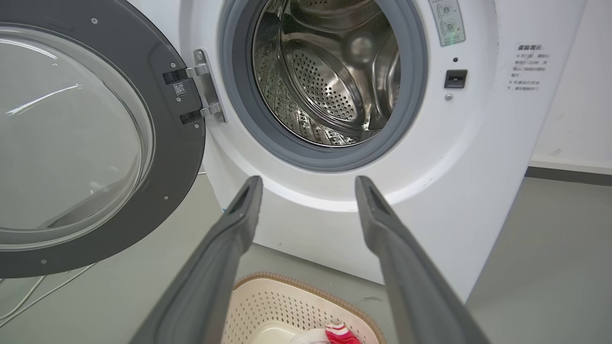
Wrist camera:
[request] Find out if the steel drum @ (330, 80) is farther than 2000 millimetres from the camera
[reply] no
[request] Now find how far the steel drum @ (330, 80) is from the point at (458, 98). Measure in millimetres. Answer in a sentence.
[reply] That's roughly 495 millimetres.
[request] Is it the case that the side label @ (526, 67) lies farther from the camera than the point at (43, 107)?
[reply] no
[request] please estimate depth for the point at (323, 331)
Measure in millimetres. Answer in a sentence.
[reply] Its depth is about 445 millimetres.
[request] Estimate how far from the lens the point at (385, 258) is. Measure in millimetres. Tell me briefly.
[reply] 79 millimetres or so.
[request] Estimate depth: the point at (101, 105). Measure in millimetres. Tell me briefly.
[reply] Roughly 337 millimetres from the viewpoint.
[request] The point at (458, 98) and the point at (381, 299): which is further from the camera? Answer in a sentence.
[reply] I think the point at (381, 299).
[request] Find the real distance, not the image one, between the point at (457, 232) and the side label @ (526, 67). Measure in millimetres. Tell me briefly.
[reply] Looks like 254 millimetres.
